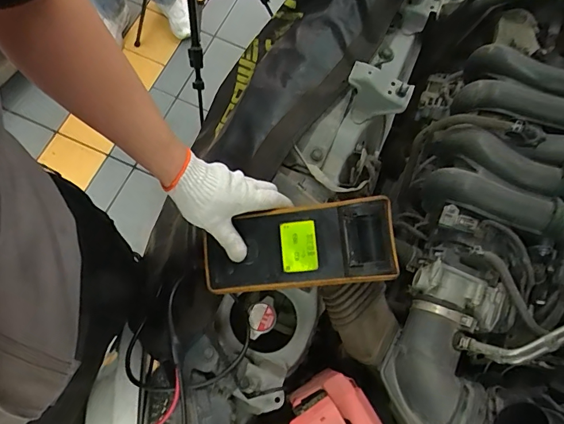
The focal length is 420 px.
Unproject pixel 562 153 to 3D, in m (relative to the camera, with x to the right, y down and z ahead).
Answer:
(0.382, -0.079, 0.571)

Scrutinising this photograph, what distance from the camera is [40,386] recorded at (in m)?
0.313

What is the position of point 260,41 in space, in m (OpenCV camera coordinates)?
(-0.045, -0.359, 0.881)

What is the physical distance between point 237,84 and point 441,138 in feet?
1.459

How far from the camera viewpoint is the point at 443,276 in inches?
21.88

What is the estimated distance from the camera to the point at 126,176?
1.485 meters

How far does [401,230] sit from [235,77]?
46.7 cm

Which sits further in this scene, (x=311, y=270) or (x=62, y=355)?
(x=311, y=270)

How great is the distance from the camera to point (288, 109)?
662mm

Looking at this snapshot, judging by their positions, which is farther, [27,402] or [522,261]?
[522,261]

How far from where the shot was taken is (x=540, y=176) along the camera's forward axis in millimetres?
567

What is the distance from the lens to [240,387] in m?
0.520

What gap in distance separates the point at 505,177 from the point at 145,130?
47.5 cm

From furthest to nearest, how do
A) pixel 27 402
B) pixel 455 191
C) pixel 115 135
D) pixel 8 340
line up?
pixel 455 191
pixel 115 135
pixel 27 402
pixel 8 340

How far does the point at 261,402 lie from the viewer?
21.12 inches

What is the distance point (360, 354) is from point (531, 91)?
1.500 ft

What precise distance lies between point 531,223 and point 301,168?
32.5cm

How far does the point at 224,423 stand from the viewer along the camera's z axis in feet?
1.660

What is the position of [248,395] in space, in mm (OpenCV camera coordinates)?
(-41, 229, 527)

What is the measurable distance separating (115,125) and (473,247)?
18.50 inches

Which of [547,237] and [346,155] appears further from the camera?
[346,155]

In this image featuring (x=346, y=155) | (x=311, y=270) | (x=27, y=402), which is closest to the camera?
(x=27, y=402)

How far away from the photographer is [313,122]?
2.203ft
